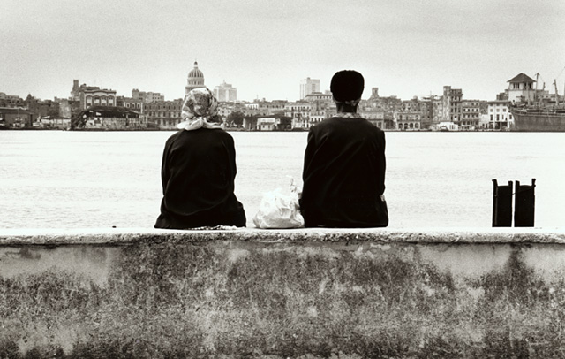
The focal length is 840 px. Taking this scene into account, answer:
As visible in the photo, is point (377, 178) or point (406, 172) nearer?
point (377, 178)

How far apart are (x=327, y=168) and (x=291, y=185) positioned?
1.27ft

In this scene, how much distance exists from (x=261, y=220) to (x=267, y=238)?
454mm

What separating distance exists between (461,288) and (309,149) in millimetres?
1356

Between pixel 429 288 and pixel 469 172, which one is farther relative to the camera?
pixel 469 172

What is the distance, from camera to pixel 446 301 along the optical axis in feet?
15.4

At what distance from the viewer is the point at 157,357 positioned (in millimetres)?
4648

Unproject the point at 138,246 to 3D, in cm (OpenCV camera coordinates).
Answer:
(-80, 37, 467)

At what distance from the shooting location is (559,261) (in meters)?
4.66

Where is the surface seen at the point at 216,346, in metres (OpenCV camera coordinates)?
(-0.36, 0.92, 4.67)

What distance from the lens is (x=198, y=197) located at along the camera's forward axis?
17.9 feet

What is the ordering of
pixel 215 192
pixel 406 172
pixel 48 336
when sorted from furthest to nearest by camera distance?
pixel 406 172
pixel 215 192
pixel 48 336

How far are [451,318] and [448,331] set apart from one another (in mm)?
71

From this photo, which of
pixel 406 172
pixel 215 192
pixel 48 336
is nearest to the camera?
pixel 48 336

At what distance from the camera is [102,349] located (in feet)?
15.2

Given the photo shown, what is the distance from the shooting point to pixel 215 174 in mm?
5520

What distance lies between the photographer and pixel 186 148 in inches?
217

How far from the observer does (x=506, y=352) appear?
468cm

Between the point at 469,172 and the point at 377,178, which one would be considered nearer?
the point at 377,178

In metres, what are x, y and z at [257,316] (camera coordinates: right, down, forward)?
(-0.14, 0.76, 4.68)

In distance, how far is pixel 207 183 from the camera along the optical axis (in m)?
5.49

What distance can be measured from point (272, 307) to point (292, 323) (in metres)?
0.14

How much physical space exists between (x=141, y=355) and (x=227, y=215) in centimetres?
120
